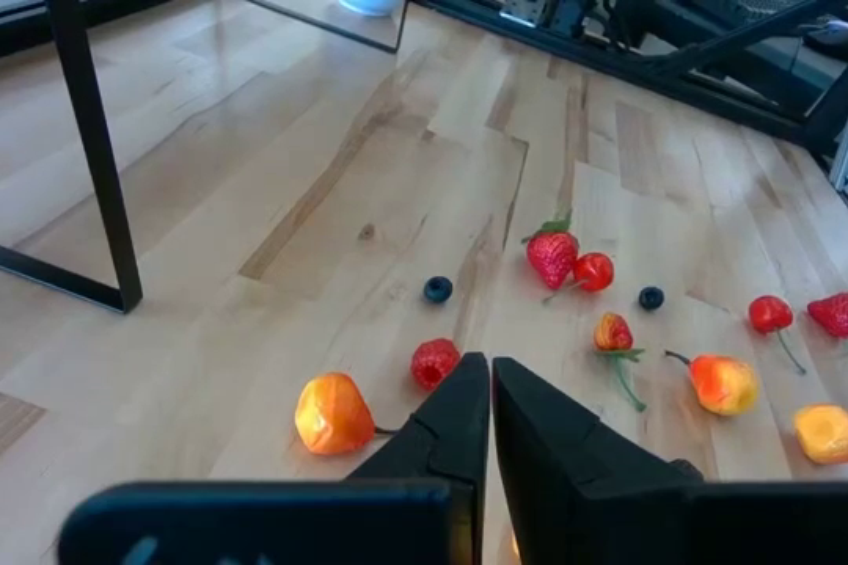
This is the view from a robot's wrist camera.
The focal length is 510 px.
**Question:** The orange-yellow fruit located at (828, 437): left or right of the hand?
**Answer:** Right

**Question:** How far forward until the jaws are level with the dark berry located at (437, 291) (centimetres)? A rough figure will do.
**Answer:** 18 cm

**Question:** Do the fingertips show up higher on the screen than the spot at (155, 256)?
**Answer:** No

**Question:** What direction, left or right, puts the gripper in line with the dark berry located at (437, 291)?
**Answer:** Left

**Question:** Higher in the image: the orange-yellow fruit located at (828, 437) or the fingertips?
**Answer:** The fingertips

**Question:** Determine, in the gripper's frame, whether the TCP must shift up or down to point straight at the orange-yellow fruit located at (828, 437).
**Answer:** Down

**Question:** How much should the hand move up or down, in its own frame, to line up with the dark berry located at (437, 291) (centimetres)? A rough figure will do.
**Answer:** 5 cm down

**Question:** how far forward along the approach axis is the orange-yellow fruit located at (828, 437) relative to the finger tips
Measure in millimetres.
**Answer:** 129 mm

